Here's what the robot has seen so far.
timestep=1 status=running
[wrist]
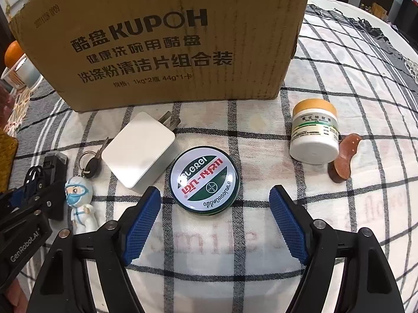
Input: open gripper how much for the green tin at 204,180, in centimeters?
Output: 4.6 centimetres
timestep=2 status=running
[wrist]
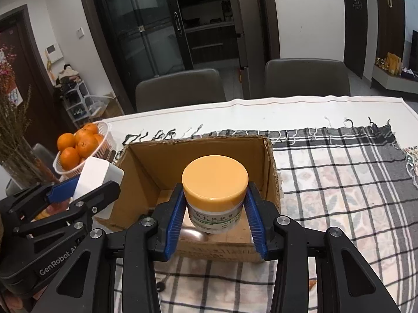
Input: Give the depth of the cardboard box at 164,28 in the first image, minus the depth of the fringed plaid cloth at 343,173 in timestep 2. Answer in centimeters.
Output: -22.7 centimetres
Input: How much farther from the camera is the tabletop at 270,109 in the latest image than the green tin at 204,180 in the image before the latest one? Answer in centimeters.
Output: 42.6 centimetres
